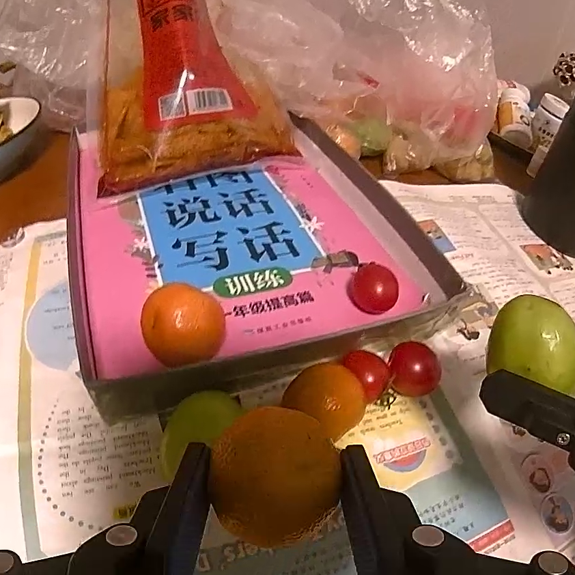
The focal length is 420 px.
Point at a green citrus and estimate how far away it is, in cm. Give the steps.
Position in the image: (193, 420)
Endpoints: (159, 453), (229, 395)
Span in pixels = √((229 - 159)² + (453 - 395)²) = 91 px
Real span ≈ 4.0 cm
Distance from the camera = focal length × real span / span in pixels = 420 × 4.0 / 91 = 18.5 cm
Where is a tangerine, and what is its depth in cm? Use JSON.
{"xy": [326, 396], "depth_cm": 18.8}
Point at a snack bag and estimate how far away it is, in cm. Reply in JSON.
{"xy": [186, 106], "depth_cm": 28.7}
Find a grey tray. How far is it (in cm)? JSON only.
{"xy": [432, 263], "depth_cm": 26.8}
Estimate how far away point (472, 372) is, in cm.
25.5
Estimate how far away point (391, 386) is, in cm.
23.0
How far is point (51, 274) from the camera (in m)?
0.259
